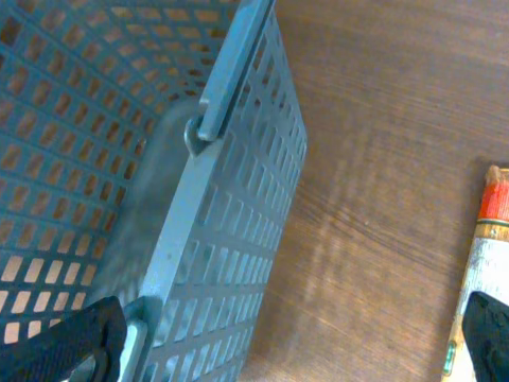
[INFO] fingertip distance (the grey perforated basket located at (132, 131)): 42.4 cm
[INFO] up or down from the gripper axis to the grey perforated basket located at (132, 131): down
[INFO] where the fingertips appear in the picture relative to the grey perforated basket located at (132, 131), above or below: below
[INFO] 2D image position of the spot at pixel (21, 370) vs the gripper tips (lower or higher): lower
